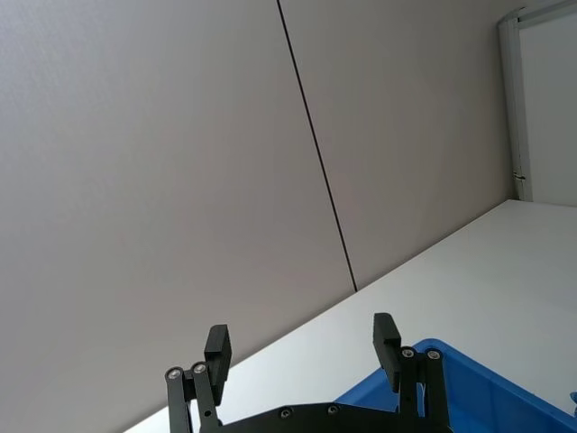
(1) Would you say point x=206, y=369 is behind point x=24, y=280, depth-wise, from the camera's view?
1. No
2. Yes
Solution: 1
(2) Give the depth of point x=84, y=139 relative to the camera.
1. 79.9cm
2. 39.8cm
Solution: 2
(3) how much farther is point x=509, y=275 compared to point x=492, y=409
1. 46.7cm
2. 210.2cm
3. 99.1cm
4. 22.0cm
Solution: 4
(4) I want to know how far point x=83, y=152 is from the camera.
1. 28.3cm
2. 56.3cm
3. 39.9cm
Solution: 3
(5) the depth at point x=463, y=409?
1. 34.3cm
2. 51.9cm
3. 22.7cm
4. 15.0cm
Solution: 1
